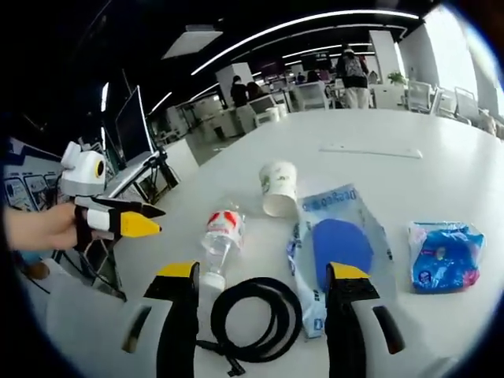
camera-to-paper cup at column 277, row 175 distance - 273 millimetres
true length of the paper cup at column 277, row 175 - 95 millimetres
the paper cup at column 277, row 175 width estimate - 53 millimetres
